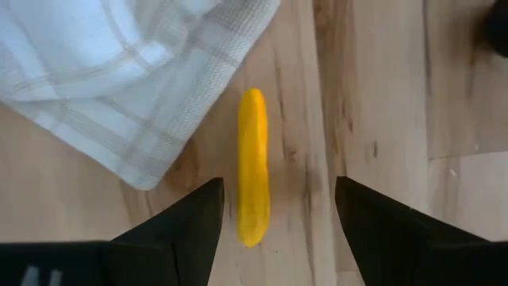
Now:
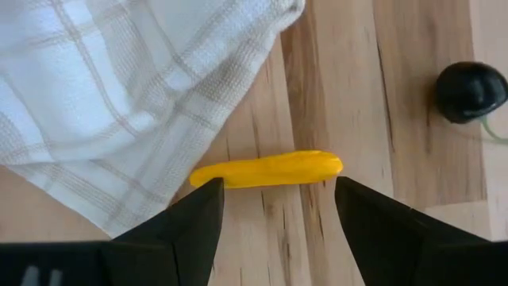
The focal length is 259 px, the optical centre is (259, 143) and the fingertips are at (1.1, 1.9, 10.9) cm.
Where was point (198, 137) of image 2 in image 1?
[216, 73]
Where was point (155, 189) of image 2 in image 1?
[169, 130]
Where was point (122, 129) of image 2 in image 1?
[132, 60]
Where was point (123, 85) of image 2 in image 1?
[131, 9]
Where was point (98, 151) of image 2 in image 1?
[106, 86]
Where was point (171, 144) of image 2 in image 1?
[185, 80]
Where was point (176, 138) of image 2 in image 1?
[191, 73]
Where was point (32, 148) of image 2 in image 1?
[34, 82]
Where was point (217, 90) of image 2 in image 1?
[237, 19]
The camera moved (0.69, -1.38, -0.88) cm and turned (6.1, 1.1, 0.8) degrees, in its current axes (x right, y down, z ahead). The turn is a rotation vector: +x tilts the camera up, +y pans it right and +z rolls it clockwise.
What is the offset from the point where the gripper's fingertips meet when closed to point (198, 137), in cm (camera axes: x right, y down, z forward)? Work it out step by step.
Match in image 1: (216, 73)
Lens distortion: small
With the camera's turn undone = (216, 73) rotated by (-6.1, -1.1, -0.8) degrees = (211, 102)
Shift in y = 102 - 137 = -35 px
Pixels from centre = 102 - 143 = -41 px
Depth = (focal length * move down - pixels from centre * move ahead) / shift = (259 * (-1.38) - (-41) * (-0.88)) / (-35) = (-357.42 - 36.08) / (-35) = -393.5 / (-35) = 11.2 cm
Right of the camera = (x - centre x) * depth / focal length = (198 - 259) * 11.2 / 259 = -2.6 cm
Down from the camera = (y - centre y) * depth / focal length = (137 - 143) * 11.2 / 259 = -0.3 cm
From the fingertips = (right, down, depth) - fingertips = (-2.6, -0.3, 11.2) - (1.1, 1.9, 10.9) = (-3.7, -2.2, 0.3) cm
Between the fingers? no
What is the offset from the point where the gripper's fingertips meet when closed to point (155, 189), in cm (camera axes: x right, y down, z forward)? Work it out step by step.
Match in image 1: (169, 130)
Lens distortion: small
With the camera's turn undone = (169, 130) rotated by (-6.1, -1.1, -0.8) degrees = (163, 159)
Shift in y = 159 - 189 = -30 px
Pixels from centre = 159 - 143 = 16 px
Depth = (focal length * move down - pixels from centre * move ahead) / shift = (259 * (-1.38) - 16 * (-0.88)) / (-30) = (-357.42 - (-14.08)) / (-30) = -343.34 / (-30) = 11.4 cm
Right of the camera = (x - centre x) * depth / focal length = (155 - 259) * 11.4 / 259 = -4.6 cm
Down from the camera = (y - centre y) * depth / focal length = (189 - 143) * 11.4 / 259 = 2.0 cm
From the fingertips = (right, down, depth) - fingertips = (-4.6, 2.0, 11.4) - (1.1, 1.9, 10.9) = (-5.7, 0.1, 0.5) cm
Between the fingers? no
